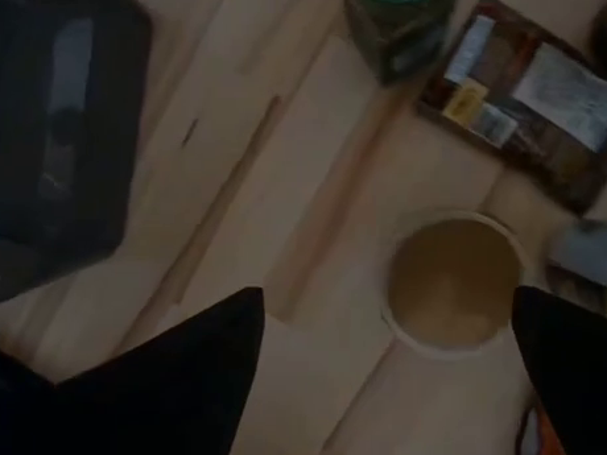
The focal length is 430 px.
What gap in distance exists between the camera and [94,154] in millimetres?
264

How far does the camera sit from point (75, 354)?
1.046ft

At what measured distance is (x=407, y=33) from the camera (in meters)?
0.181

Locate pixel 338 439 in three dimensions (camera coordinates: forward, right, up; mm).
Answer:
(285, 24, -144)

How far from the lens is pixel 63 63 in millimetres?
303

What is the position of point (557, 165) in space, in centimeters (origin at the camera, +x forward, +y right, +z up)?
(23.4, 14.8, 3.6)

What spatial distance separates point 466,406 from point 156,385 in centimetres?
25.8

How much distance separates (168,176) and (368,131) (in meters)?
0.134

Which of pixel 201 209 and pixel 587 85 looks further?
pixel 201 209

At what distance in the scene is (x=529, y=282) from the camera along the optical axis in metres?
0.251

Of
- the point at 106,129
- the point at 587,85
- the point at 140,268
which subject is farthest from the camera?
the point at 140,268

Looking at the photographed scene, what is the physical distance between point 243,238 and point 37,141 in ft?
0.510

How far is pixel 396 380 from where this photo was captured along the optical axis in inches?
10.78

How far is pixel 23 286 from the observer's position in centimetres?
24.9

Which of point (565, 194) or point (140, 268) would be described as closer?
point (565, 194)

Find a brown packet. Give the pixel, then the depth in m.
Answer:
(541, 103), 0.230 m

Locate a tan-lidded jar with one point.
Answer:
[451,281]

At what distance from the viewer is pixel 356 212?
10.59 inches

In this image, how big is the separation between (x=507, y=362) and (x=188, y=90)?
26.9 centimetres
